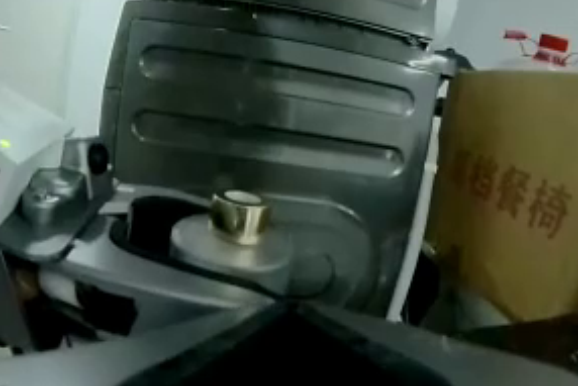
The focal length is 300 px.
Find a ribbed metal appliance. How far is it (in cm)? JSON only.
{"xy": [290, 13], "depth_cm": 41.1}
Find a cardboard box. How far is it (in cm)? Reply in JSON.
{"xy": [570, 193], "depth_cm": 37.2}
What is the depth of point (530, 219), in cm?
44.2
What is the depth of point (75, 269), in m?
0.100
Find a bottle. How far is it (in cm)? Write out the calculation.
Location: (229, 223)
Endpoints: (211, 208), (264, 221)
Apparent span = √((264 - 211)² + (221 - 208)²) = 55 px
True span ≈ 2.8 cm
Depth = focal length × true span / apparent span = 300 × 2.8 / 55 = 15.3 cm
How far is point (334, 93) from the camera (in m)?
0.429
